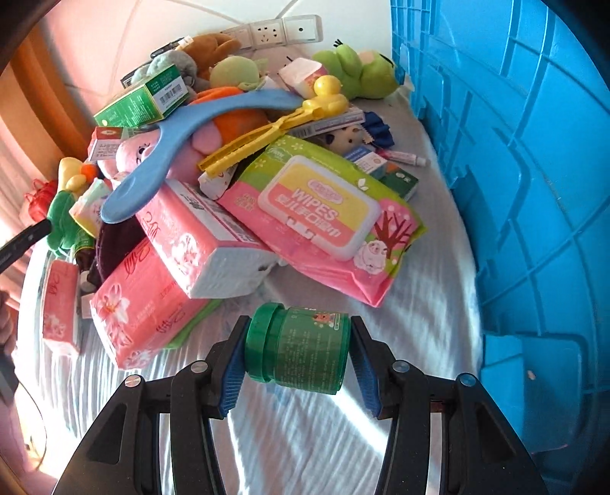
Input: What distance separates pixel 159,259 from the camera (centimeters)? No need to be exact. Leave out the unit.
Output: 17
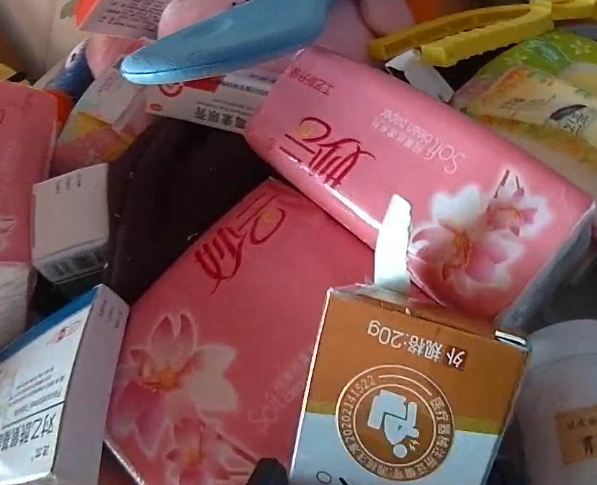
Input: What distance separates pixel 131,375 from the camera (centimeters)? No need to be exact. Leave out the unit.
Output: 14
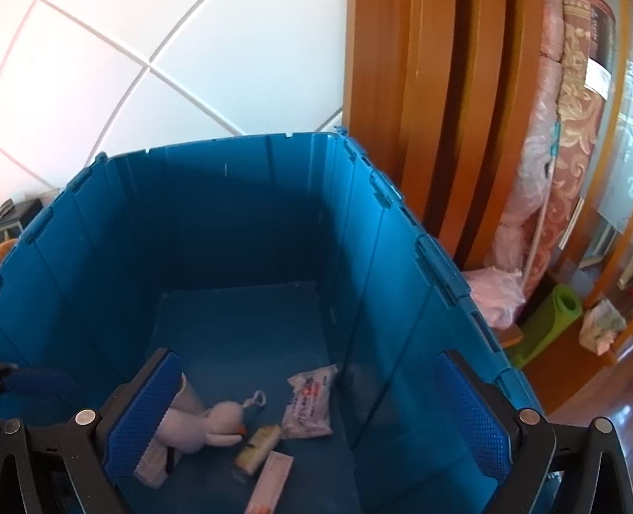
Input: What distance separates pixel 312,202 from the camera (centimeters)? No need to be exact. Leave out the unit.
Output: 51
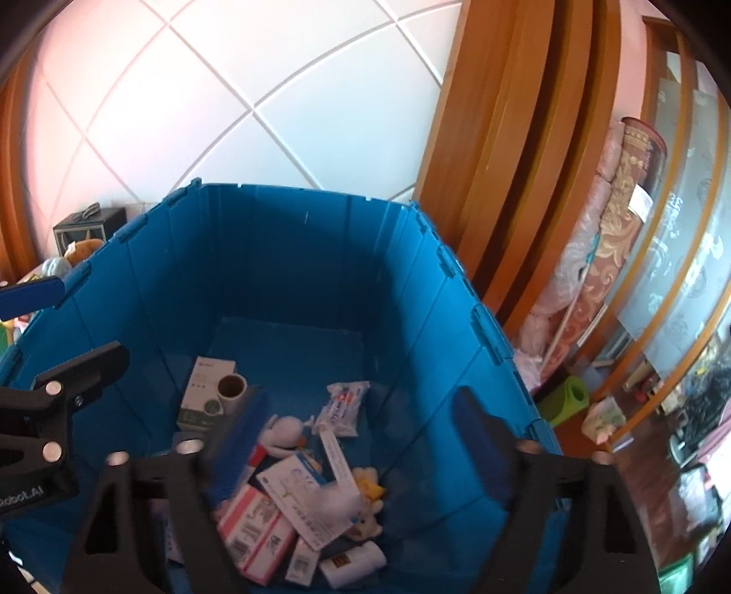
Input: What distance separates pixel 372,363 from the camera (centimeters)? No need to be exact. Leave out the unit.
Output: 49
